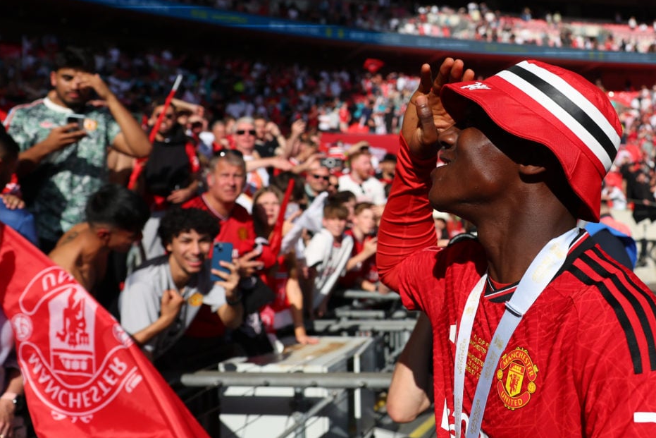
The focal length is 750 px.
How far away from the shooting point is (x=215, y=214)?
16.6 feet

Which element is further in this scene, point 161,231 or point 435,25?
point 435,25

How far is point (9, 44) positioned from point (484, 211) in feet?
63.6

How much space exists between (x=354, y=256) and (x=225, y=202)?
7.60 ft

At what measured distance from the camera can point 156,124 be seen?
5318mm

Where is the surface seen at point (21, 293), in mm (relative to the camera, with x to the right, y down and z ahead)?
(-1169, 282, 2836)

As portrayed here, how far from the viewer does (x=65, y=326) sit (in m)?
2.88

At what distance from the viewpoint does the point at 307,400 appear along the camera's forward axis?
148 inches

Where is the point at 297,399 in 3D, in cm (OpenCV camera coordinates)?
(-15, 91, 375)

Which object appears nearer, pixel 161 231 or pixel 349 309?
pixel 161 231

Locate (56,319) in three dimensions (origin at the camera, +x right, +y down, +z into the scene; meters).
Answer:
(-1.05, 0.39, 2.87)

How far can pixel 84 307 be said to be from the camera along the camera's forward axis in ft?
9.56

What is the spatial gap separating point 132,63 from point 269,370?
19.8m

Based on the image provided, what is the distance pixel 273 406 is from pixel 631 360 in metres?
2.66

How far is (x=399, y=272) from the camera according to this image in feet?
7.06

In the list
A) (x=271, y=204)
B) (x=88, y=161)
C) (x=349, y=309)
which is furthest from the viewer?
(x=349, y=309)

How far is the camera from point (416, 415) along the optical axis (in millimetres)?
2541

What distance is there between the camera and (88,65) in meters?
4.38

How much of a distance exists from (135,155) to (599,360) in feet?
11.9

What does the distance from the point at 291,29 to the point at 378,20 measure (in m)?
6.10

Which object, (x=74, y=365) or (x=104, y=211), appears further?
(x=104, y=211)

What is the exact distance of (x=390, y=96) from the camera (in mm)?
29853

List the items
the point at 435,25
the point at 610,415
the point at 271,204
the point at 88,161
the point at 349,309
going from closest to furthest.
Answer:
the point at 610,415
the point at 88,161
the point at 271,204
the point at 349,309
the point at 435,25
